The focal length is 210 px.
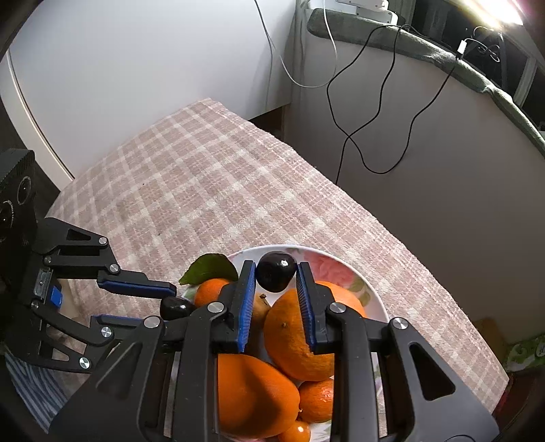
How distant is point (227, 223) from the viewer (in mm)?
225

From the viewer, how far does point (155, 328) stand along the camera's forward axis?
60 mm

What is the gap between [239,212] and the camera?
0.23 meters

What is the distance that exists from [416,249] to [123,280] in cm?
64.9

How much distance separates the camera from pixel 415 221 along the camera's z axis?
469 millimetres

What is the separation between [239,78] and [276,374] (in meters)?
0.54

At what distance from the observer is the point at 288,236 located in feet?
0.71

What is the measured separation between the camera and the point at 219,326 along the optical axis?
0.232ft

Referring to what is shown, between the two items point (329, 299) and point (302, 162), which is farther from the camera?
point (302, 162)

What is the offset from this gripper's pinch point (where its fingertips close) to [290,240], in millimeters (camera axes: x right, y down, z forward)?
(16, -10, 85)

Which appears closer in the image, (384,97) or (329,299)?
(329,299)

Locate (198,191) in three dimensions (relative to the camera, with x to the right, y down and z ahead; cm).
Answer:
(-9.4, -2.9, 24.9)

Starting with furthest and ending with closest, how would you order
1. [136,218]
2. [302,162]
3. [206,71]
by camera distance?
1. [206,71]
2. [302,162]
3. [136,218]

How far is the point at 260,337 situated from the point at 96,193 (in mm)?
319

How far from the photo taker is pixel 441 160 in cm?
32.6

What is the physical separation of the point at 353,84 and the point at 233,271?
455 millimetres

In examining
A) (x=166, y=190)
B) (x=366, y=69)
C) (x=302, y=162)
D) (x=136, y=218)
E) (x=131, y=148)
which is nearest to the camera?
(x=136, y=218)

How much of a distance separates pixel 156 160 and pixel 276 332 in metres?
0.29

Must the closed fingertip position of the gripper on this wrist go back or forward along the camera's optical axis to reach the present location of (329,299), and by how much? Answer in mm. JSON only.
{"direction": "back", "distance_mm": 43}

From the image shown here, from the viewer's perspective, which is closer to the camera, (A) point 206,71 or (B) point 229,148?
(B) point 229,148

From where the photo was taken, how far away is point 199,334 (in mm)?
61

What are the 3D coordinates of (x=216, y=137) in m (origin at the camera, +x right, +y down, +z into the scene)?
(-0.090, -0.120, 0.304)

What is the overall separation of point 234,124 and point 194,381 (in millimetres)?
341

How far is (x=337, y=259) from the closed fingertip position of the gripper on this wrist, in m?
0.06

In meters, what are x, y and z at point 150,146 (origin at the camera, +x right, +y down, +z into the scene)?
(-0.211, -0.118, 0.301)

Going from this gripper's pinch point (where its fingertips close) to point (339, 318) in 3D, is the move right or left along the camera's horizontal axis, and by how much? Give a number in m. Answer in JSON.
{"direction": "right", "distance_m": 0.024}

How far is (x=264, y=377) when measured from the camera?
95 millimetres
